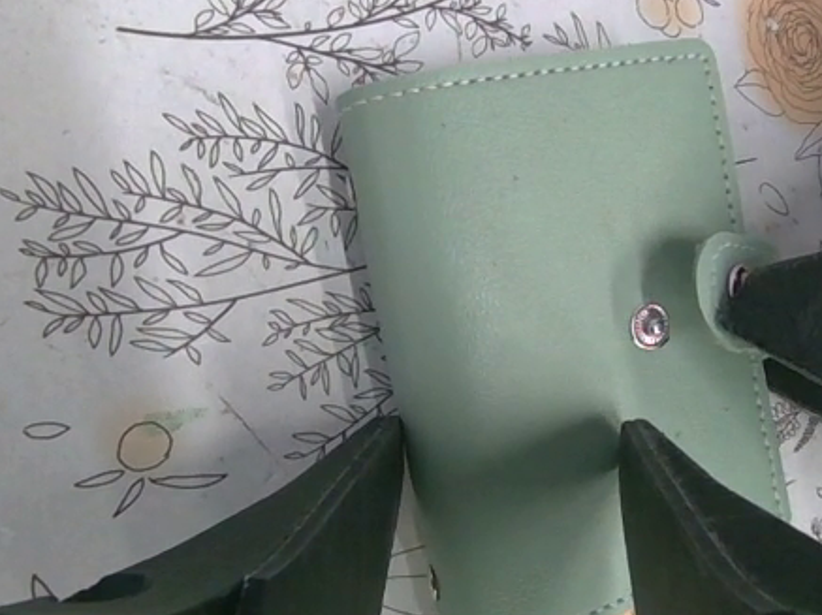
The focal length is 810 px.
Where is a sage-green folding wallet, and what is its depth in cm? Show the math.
Pixel: (544, 172)
Edges: (519, 58), (628, 606)
Size in pixels = sqrt((628 - 519)**2 + (606 - 58)**2) = 559 px
Actual size ~ 10.4 cm
Depth = focal length * actual size / size in pixels = 810 * 10.4 / 559 = 15.1 cm
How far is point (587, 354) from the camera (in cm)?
14.9
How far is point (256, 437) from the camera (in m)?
0.141
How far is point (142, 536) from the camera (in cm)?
13.2
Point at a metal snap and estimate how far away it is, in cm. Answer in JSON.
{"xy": [649, 324], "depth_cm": 15.5}
